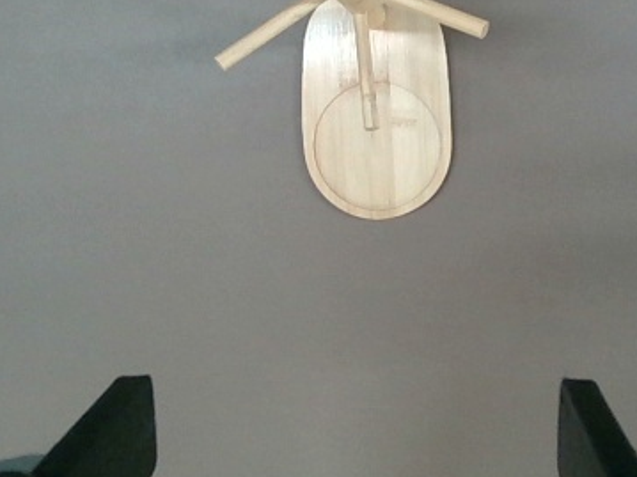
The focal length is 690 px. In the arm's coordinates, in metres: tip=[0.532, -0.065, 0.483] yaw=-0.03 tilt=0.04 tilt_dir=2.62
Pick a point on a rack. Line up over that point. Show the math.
Rack: pixel (375, 126)
Where the gripper would land: (406, 189)
Error right in the picture ≈ -0.016 m
Error up in the picture ≈ 0.064 m
Picture right, in the arm's axes = (cos(yaw), sin(yaw)) = (cos(-0.03), sin(-0.03)) = (1.000, -0.030)
Picture up, in the arm's axes = (-sin(yaw), cos(yaw)) = (0.030, 1.000)
Move = error right × picture right + error up × picture up = -0.016 × (1.000, -0.030) + 0.064 × (0.030, 1.000) = (-0.014, 0.064) m
Target = tip + move = (0.532, -0.065) + (-0.014, 0.064) = (0.518, -0.001) m
Length of the move = √((-0.014)² + 0.064²) = 0.066 m
Already lined up (within 0.02 m)? 0.066 ≥ 0.02, so no
